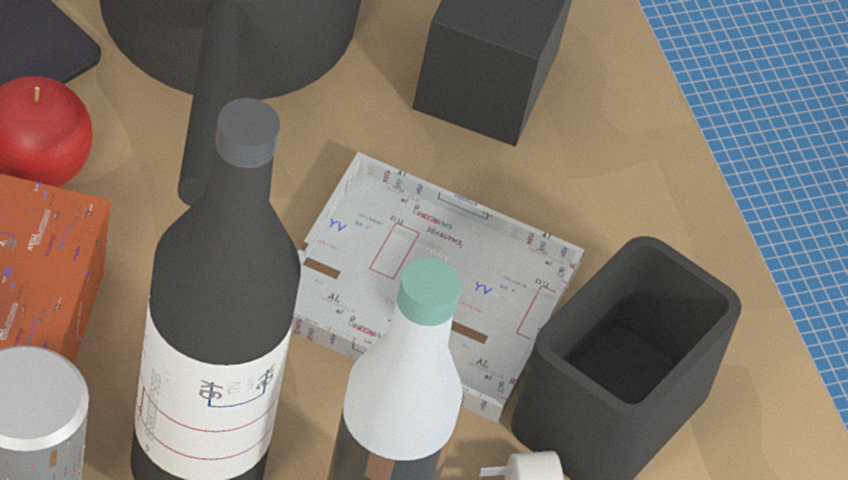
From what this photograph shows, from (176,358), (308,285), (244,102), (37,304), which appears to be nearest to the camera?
(244,102)

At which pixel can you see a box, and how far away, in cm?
(489, 63), 175.7 cm

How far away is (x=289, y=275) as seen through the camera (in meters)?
1.471

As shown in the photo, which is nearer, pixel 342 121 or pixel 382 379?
pixel 382 379

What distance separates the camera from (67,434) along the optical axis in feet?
4.875

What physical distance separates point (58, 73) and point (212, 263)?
37.2 centimetres

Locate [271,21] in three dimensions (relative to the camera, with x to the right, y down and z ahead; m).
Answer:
(-0.092, -0.132, 1.738)

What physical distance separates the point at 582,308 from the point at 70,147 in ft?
1.037

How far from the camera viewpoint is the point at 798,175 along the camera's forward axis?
303.6cm

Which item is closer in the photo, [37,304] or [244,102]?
[244,102]

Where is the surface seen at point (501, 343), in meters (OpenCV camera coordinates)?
(0.046, 0.061, 1.707)

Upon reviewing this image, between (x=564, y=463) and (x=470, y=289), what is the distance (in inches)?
5.30

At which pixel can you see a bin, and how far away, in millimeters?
(627, 359), 1713 millimeters

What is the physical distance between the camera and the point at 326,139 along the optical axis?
1.787m

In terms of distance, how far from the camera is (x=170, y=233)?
1471mm

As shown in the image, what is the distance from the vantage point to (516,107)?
177.7 centimetres

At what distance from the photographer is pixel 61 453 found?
1494 mm

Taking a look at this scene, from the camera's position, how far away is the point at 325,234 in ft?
5.701

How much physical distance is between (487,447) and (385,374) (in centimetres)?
20.0
